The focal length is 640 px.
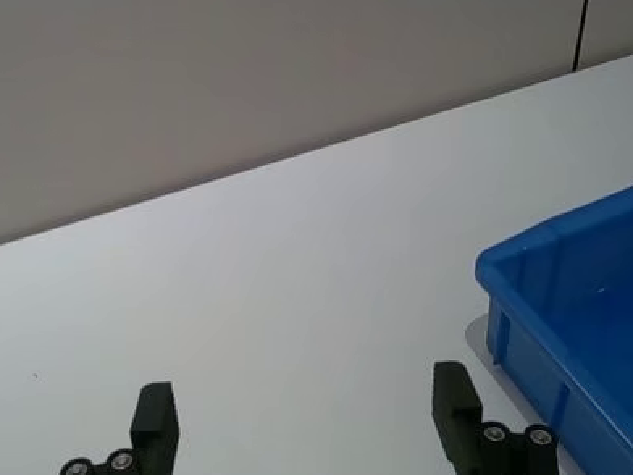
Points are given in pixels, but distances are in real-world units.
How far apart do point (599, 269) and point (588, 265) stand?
1.1 cm

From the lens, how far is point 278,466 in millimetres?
341

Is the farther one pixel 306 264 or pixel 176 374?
pixel 306 264

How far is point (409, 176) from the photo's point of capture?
49.1 centimetres

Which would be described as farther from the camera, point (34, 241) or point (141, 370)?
point (34, 241)

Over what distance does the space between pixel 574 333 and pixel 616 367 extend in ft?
0.090

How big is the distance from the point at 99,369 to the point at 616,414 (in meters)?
0.277

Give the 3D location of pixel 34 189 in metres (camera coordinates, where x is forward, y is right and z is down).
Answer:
(0.457, -0.208, -0.035)

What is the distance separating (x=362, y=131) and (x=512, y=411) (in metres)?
0.271

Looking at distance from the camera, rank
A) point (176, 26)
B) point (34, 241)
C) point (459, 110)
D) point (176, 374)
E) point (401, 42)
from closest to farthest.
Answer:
point (176, 374) → point (176, 26) → point (34, 241) → point (401, 42) → point (459, 110)

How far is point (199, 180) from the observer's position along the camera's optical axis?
20.08 inches

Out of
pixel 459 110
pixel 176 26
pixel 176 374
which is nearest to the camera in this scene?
pixel 176 374

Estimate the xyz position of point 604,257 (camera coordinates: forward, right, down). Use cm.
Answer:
(37.2, 16.4, 1.1)

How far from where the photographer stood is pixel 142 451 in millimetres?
160

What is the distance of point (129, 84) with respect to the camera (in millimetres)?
434

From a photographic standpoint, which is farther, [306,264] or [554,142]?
[554,142]

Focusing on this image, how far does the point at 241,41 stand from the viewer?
1.462 ft

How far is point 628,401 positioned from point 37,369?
13.17 inches

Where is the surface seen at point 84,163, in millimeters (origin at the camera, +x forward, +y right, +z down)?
(460, -172, -54)

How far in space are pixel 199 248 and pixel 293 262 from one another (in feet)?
0.223

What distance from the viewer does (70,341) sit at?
1.309 feet

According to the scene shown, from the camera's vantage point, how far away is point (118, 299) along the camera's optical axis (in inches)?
16.56

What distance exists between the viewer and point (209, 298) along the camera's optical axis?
1.376 feet
